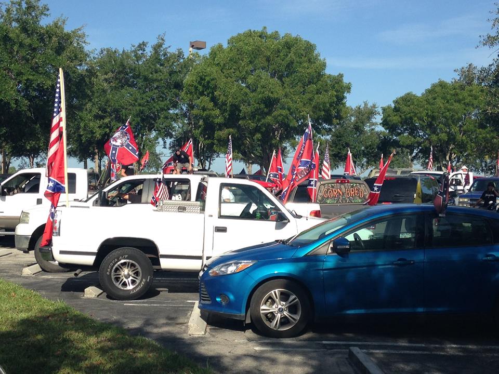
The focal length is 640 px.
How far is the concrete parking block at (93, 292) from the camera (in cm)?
1013.3
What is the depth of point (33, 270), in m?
12.414
